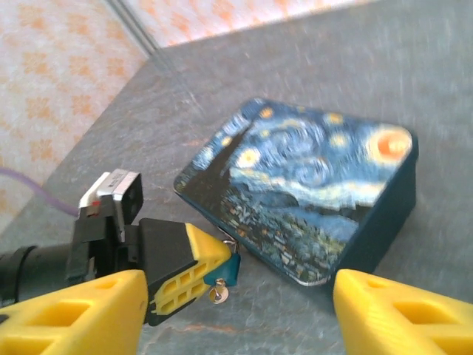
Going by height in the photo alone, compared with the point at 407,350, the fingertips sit higher.
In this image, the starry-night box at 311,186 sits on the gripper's right.
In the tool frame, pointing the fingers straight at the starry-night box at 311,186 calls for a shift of 0.051 meters right and 0.025 meters down.
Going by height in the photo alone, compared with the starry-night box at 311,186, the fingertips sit lower.
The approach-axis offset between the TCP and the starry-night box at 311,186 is 0.113 meters.
